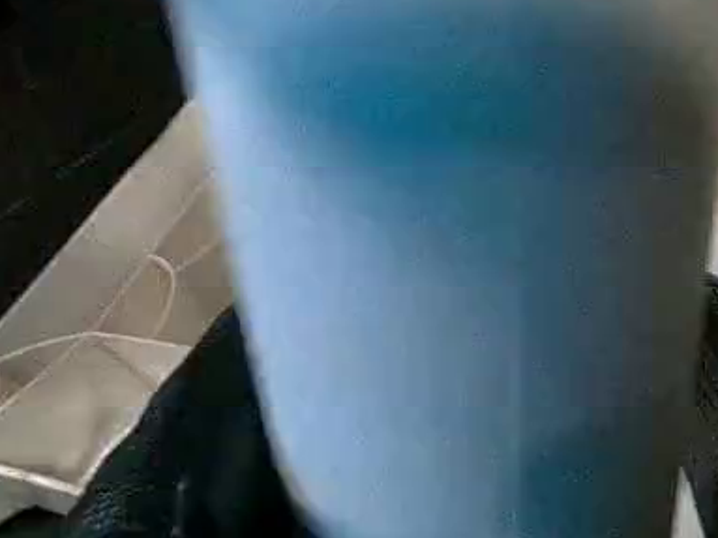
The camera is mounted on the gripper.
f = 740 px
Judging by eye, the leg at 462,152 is 5.1 centimeters from the camera.
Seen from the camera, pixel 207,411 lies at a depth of 7.4 centimeters.
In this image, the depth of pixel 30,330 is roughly 31.7 centimeters.
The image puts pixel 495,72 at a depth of 4.8 centimeters.
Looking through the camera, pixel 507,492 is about 6.4 centimeters away.
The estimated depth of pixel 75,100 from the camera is 51.9 centimeters.
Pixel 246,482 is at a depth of 6.9 centimeters.
